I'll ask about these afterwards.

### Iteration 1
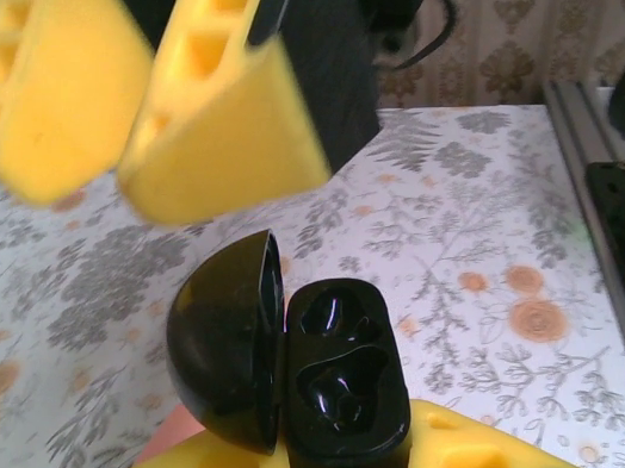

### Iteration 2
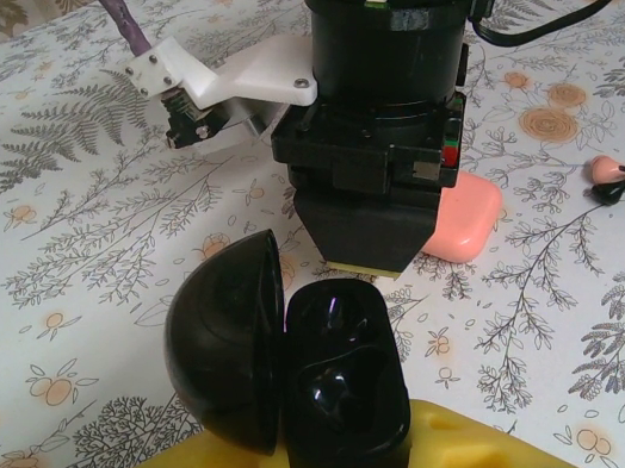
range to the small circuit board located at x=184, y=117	20.1 centimeters.
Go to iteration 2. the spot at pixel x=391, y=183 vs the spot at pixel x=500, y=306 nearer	The spot at pixel x=391, y=183.
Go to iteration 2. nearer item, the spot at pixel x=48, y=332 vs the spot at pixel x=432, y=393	The spot at pixel x=432, y=393.
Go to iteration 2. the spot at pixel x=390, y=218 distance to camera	18.6 centimeters.
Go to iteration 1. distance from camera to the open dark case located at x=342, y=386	7.6 centimeters.
